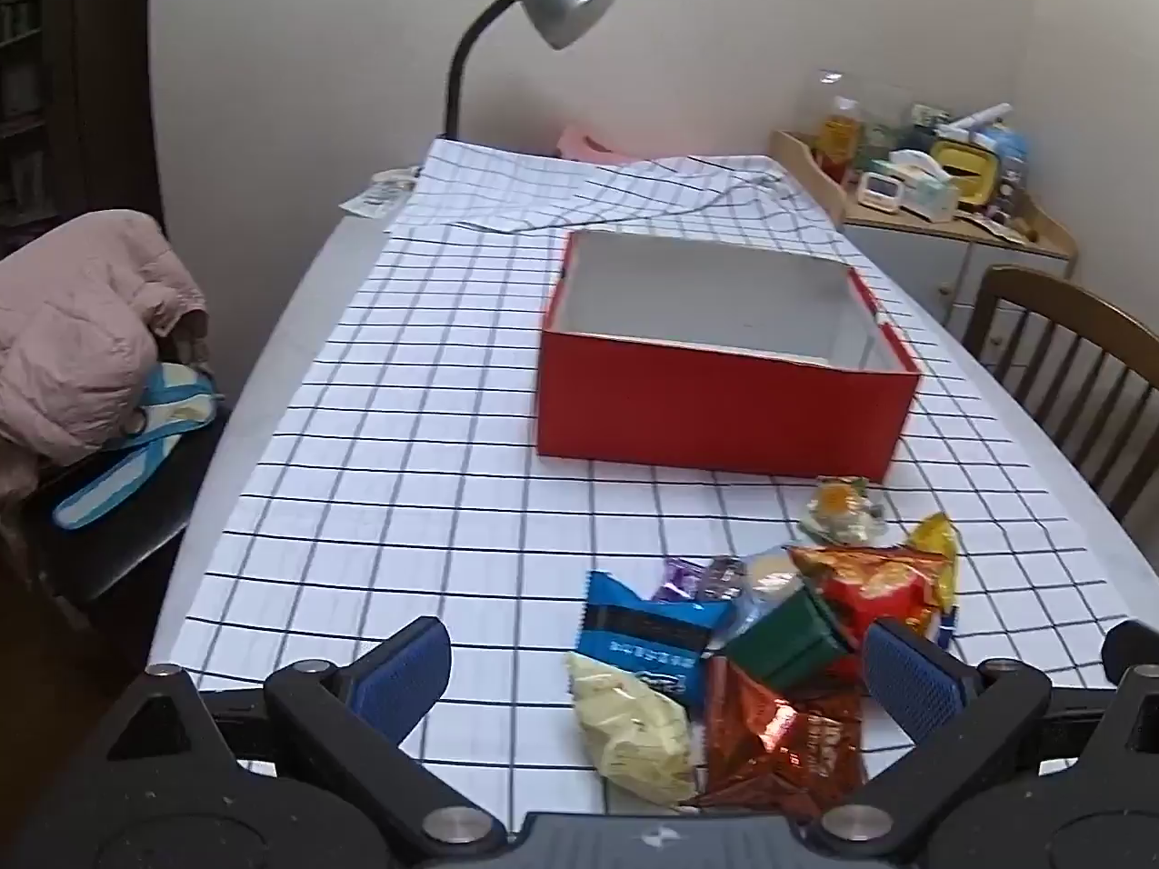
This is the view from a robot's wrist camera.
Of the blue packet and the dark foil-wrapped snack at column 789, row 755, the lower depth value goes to the dark foil-wrapped snack.
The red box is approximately 10.5 in in width.
